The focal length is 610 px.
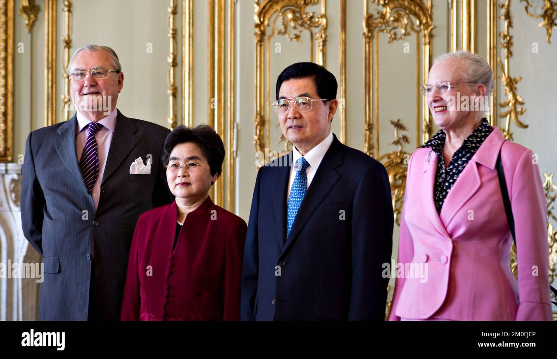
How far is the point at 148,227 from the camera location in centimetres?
225

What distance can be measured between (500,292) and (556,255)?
3.13m

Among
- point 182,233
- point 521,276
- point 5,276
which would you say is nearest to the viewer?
point 521,276

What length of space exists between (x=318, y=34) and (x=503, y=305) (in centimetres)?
317

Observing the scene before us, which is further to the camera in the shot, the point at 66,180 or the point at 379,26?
the point at 379,26

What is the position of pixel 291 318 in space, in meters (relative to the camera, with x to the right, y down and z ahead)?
(0.04, 0.46, 1.99)

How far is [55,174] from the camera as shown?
2410mm

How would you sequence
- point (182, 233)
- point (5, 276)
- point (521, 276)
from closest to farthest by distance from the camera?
1. point (521, 276)
2. point (182, 233)
3. point (5, 276)

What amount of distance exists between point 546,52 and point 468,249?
11.0ft

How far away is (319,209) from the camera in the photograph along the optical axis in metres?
2.03

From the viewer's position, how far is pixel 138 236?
2256mm

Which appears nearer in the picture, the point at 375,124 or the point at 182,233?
the point at 182,233

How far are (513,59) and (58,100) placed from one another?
11.4 ft

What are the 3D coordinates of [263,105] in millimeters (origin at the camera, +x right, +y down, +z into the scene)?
(-115, -557, 4594)

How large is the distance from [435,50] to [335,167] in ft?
9.61

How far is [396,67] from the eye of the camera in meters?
4.64

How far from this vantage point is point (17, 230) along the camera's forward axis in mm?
4285

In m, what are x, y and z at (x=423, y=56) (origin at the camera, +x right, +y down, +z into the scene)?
(1.11, -0.94, 4.66)

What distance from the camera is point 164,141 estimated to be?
2400 millimetres

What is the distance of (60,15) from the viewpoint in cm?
455

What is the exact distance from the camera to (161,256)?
219 cm

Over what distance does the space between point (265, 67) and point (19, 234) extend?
215 centimetres

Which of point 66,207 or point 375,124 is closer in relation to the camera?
point 66,207
